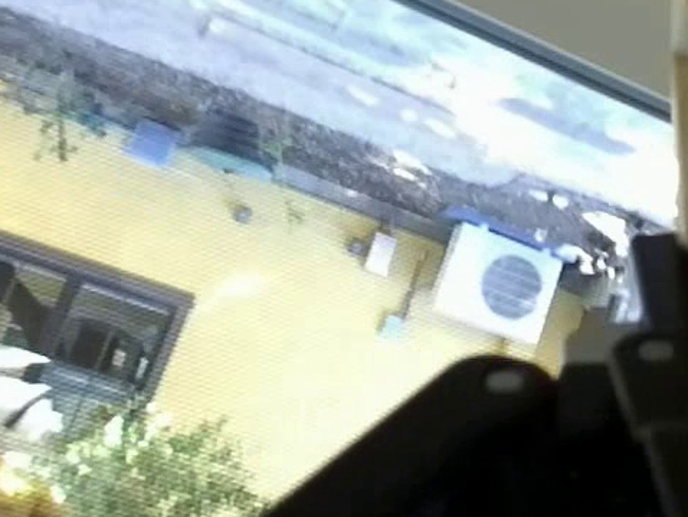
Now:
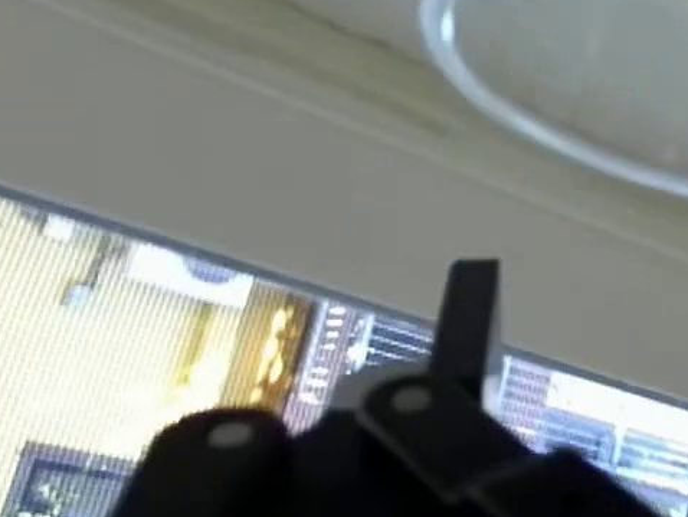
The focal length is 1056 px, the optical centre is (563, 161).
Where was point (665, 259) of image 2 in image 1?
out of view
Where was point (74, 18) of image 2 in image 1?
out of view
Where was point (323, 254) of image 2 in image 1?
[636, 63]
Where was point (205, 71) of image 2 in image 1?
out of view
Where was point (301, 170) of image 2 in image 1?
[622, 1]
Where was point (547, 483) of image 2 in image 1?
on the gripper
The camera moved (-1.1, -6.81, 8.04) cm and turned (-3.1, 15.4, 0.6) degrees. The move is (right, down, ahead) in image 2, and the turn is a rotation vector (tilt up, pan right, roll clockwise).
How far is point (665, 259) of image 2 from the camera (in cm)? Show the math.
In image 1: out of view, so can't triangulate
Depth by eye ≈ 29.4 cm
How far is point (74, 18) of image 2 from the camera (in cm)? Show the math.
In image 1: out of view, so can't triangulate
Depth by eye ≈ 20.8 cm
